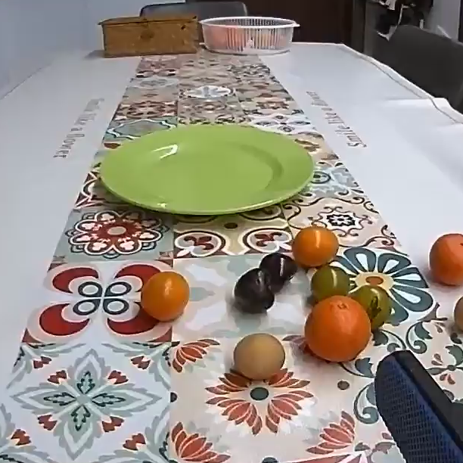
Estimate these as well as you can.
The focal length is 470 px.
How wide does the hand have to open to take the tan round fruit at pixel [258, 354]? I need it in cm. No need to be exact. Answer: 3 cm
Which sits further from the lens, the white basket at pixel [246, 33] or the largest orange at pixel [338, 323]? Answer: the white basket
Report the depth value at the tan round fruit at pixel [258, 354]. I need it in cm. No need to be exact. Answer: 24 cm
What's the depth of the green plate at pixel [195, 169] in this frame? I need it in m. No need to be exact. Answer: 0.49 m
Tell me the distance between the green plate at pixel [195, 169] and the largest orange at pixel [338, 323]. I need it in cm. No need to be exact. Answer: 28 cm
